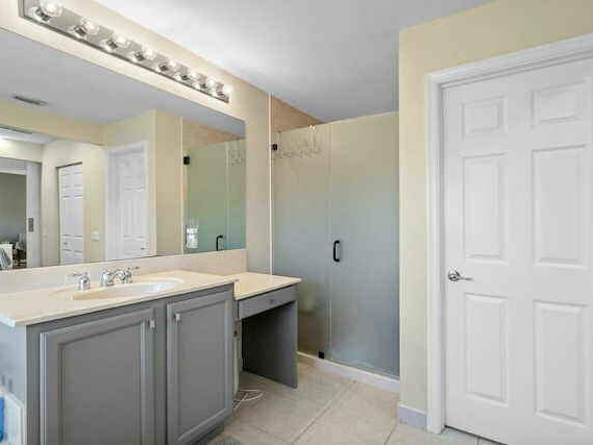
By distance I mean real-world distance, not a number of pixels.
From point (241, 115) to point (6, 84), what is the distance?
1.47 metres

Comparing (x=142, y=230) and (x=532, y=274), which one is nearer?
(x=532, y=274)

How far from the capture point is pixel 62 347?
123 centimetres

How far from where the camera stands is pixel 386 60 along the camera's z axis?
2.38 metres

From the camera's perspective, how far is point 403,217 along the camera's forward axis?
1.98m

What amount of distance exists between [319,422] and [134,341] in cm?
123

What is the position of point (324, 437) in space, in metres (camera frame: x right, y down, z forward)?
(0.16, 1.22, 1.86)

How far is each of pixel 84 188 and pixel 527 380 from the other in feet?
8.48

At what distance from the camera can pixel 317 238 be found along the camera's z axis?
276 cm

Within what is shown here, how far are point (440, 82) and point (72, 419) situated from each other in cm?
235

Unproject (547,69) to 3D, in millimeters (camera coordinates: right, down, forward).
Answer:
(1275, -777, 1610)

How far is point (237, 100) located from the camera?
2.66 metres

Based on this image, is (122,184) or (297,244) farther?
(297,244)

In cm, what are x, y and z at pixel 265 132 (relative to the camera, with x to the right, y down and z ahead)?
(-28, -81, 294)

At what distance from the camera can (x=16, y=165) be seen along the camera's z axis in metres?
1.61

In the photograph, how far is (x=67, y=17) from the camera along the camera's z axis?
168cm

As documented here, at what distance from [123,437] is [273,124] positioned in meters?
2.49

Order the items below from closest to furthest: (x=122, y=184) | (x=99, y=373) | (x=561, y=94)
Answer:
1. (x=99, y=373)
2. (x=561, y=94)
3. (x=122, y=184)

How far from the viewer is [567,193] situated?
157 cm

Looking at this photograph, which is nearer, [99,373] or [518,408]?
[99,373]

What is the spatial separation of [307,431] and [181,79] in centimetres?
238

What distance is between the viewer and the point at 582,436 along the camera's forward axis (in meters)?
1.54

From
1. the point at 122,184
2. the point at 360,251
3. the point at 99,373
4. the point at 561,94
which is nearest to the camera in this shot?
the point at 99,373
